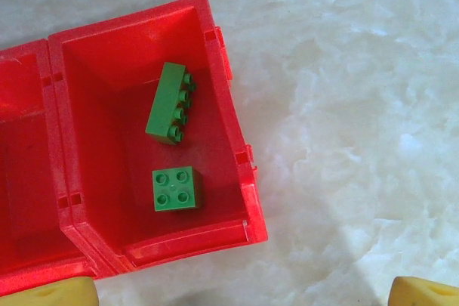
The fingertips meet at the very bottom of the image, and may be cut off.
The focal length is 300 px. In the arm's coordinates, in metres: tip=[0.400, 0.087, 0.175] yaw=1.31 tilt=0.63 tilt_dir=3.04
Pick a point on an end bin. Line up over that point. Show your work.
End bin: at (235, 158)
Going straight down, the gripper lands at: (263, 253)
Offset right in the image ≈ -0.014 m
Offset up in the image ≈ 0.064 m
Image right, in the arm's axes = (cos(yaw), sin(yaw)) = (cos(1.31), sin(1.31)) = (0.258, 0.966)
Image up, in the arm's axes = (-sin(yaw), cos(yaw)) = (-0.966, 0.258)
Move = offset right × image right + offset up × image up = -0.014 × (0.258, 0.966) + 0.064 × (-0.966, 0.258) = (-0.065, 0.003) m
Goal = tip + move = (0.400, 0.087) + (-0.065, 0.003) = (0.335, 0.090) m
Length of the move = √((-0.065)² + 0.003²) = 0.065 m
Lined up before moving (within 0.02 m)? 0.065 ≥ 0.02, so no
